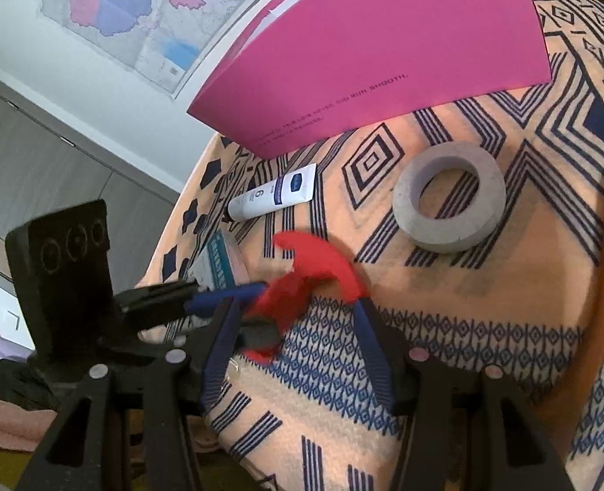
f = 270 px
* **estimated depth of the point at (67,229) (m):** 0.11
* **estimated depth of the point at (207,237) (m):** 0.31
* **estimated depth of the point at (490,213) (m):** 0.09
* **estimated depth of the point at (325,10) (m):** 0.10
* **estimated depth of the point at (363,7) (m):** 0.10
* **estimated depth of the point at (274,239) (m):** 0.19
